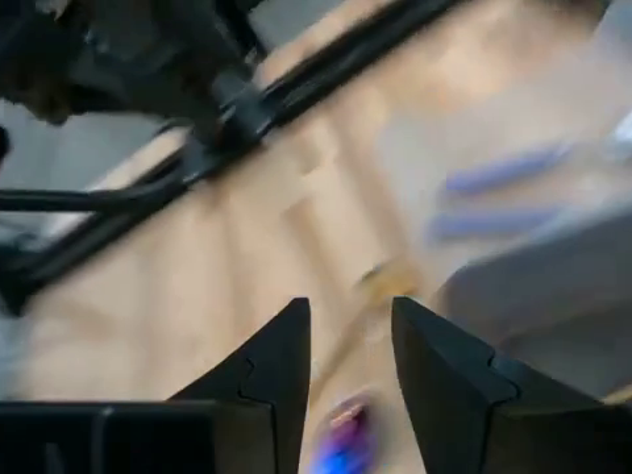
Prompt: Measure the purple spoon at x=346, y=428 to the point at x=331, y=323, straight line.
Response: about 9.4 cm

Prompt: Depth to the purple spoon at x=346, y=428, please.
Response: about 25.7 cm

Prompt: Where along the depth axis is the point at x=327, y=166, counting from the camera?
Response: about 44.2 cm

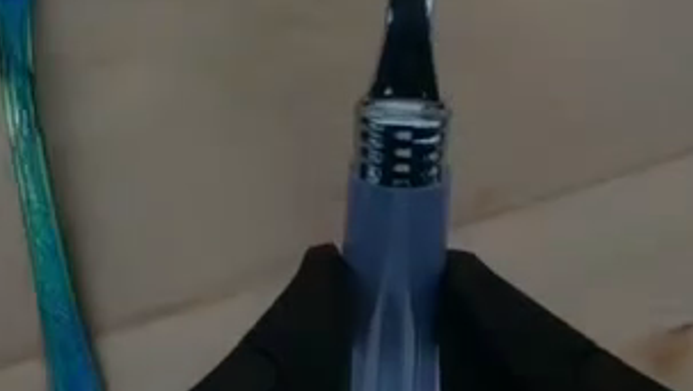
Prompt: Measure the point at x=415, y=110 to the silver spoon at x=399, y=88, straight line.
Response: about 0.3 cm

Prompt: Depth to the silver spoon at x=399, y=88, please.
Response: about 8.6 cm

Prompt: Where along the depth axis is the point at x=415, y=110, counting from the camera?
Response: about 8.6 cm

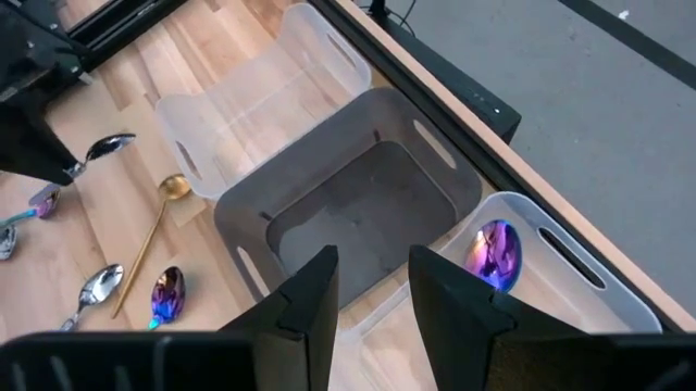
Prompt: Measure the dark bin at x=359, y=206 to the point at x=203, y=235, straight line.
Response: about 17.7 cm

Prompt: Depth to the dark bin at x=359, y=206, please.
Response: about 36.4 cm

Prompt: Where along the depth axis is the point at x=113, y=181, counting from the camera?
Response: about 44.1 cm

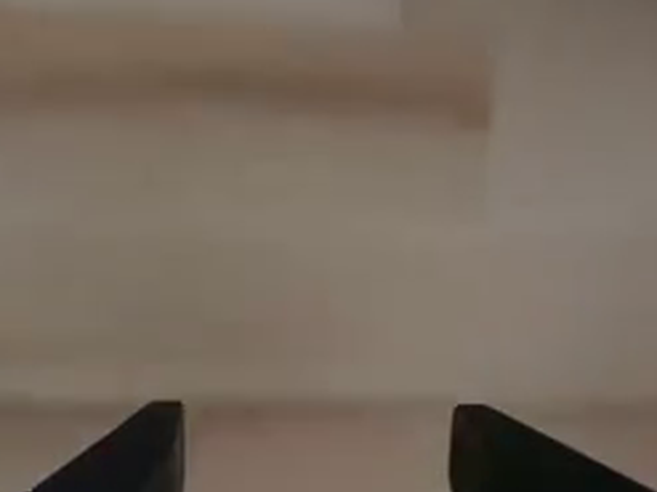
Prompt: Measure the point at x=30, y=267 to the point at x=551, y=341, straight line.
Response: about 13.8 cm

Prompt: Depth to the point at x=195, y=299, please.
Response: about 21.4 cm

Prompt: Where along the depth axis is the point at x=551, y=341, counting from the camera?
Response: about 23.7 cm

